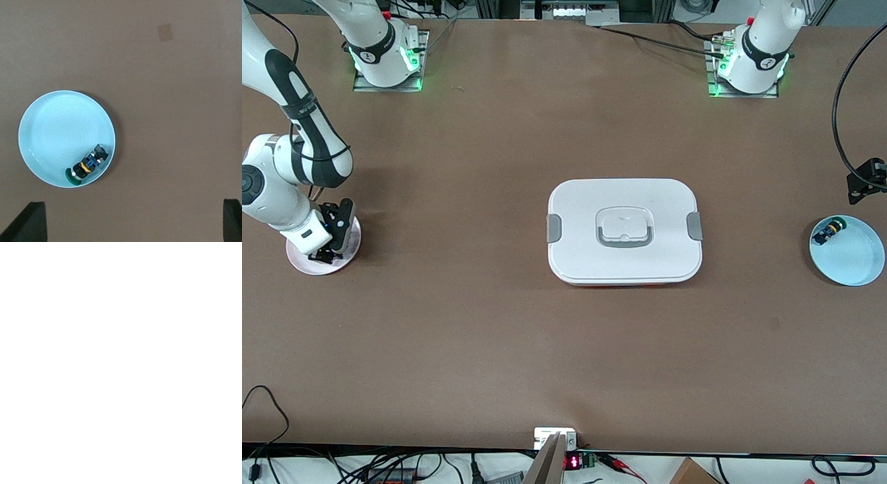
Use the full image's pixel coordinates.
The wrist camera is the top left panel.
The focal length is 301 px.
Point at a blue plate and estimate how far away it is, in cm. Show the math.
Pixel: (56, 135)
Edges: (18, 139), (115, 139)
Size in the image = 115 - 18 = 97 px
Actual size ~ 18.8 cm
Distance from the camera = focal length * actual size / size in the image = 301 * 18.8 / 97 = 58.3 cm
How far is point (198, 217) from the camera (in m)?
0.568
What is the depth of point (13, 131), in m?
0.582
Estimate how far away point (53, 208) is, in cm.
58.9
